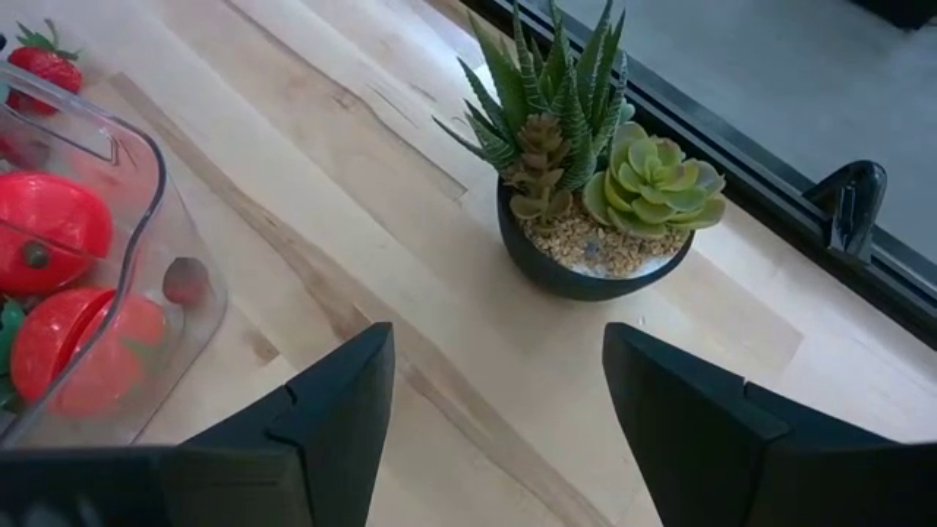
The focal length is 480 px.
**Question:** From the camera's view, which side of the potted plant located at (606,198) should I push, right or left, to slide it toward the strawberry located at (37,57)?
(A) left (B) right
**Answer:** (B) right

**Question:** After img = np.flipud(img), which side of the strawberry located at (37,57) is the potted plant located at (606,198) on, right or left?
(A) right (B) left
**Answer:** (A) right

